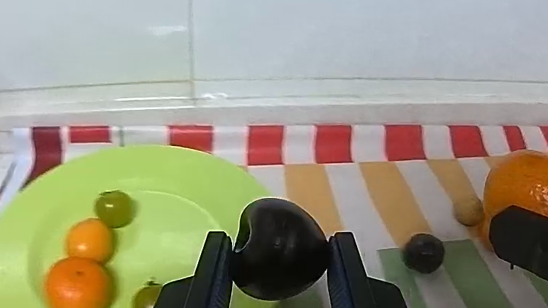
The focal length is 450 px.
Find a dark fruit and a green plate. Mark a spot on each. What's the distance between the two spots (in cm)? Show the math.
Dark fruit: pixel (283, 249), depth ≈ 11.2 cm
Green plate: pixel (183, 171), depth ≈ 35.7 cm
Offset across the image ≈ 7.9 cm
Depth offset = 35.7 − 11.2 = 24.5 cm
Distance = √(offset across the image² + depth offset²) = √(7.9² + 24.5²) = 25.7 cm
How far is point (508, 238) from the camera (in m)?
0.129
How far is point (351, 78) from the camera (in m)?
0.419
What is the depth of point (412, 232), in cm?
33.5
